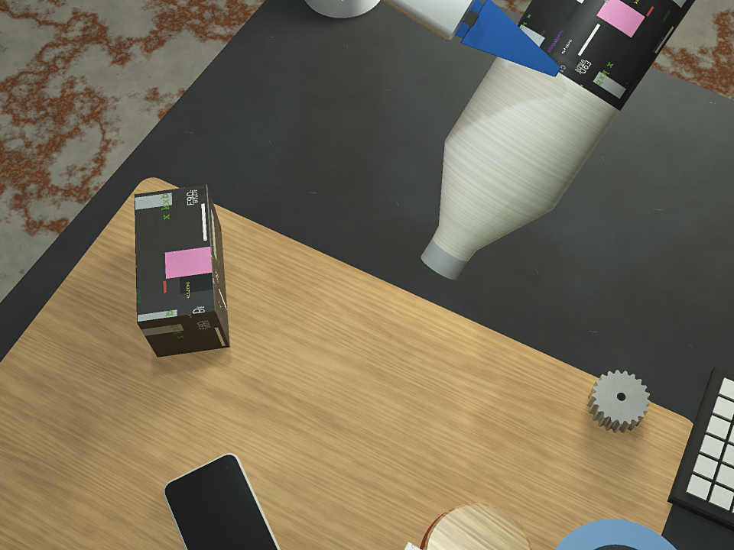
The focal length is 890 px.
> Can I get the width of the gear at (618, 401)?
4.7cm.
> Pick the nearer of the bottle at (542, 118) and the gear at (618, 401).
The bottle.
